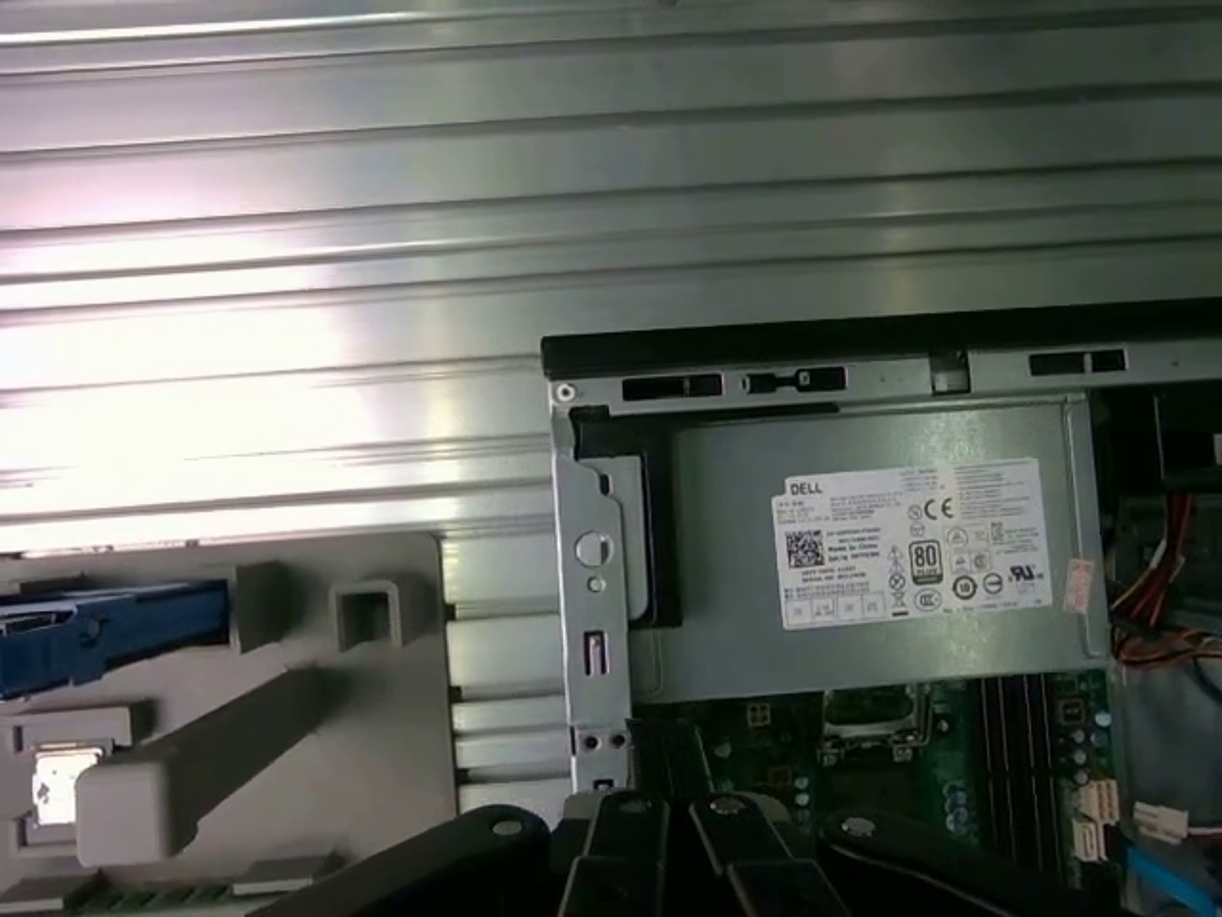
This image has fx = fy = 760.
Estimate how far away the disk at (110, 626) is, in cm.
26.0
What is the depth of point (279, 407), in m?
0.37
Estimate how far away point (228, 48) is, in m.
0.38
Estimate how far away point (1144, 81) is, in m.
0.38
